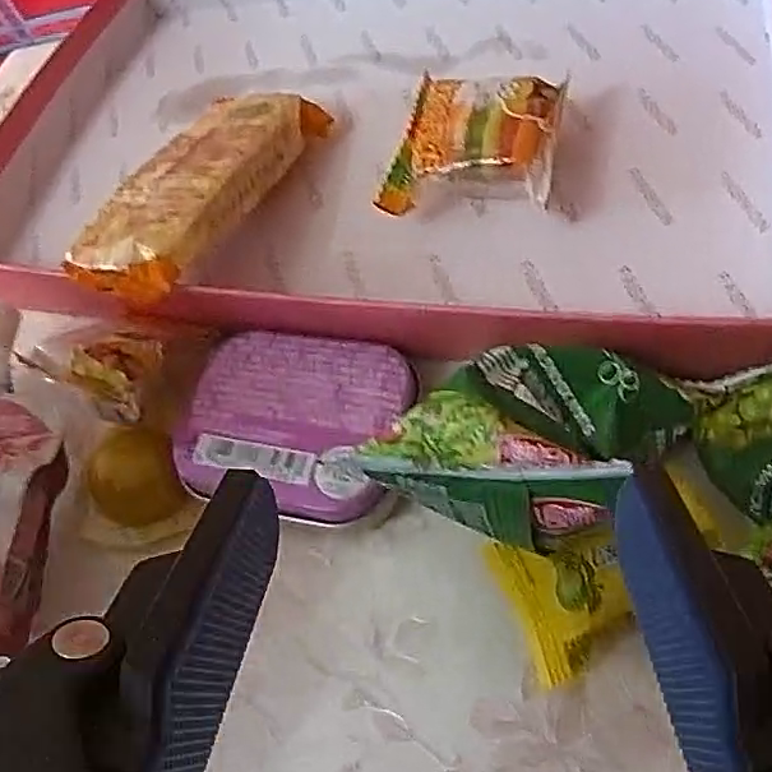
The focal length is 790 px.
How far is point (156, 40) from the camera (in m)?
0.331
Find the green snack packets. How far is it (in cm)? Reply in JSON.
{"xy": [705, 448], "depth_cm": 15.6}
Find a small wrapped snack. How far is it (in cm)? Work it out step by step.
Pixel: (480, 141)
Endpoints: (398, 145), (553, 147)
Span in the image = √((553 − 398)² + (147 − 145)²) = 155 px
Physical span ≈ 4.4 cm
Depth = focal length × physical span / span in the image = 790 × 4.4 / 155 = 22.4 cm
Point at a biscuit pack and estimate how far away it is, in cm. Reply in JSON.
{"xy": [193, 192], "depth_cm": 20.9}
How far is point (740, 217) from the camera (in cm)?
20.6
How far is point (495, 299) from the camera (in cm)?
20.9
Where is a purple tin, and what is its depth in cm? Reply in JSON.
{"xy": [304, 424], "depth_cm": 17.9}
